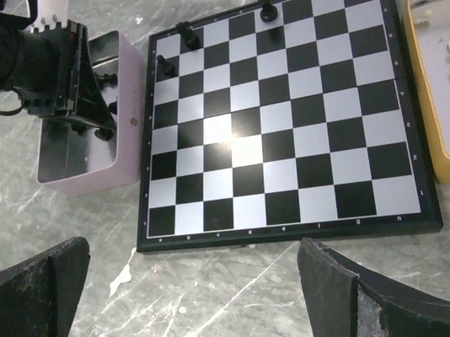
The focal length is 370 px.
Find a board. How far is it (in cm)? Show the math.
Pixel: (285, 156)
Opposite edges: (144, 130), (414, 112)
Span in pixels = sqrt((414 - 144)^2 + (130 - 112)^2) = 271 px
True span: about 27.9 cm
Depth = focal length * true span / span in pixels = 370 * 27.9 / 271 = 38.1 cm
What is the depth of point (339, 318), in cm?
10.3
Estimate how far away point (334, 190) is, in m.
0.326
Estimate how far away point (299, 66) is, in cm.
37.6
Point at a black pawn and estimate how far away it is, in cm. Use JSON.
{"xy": [190, 38], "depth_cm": 43.5}
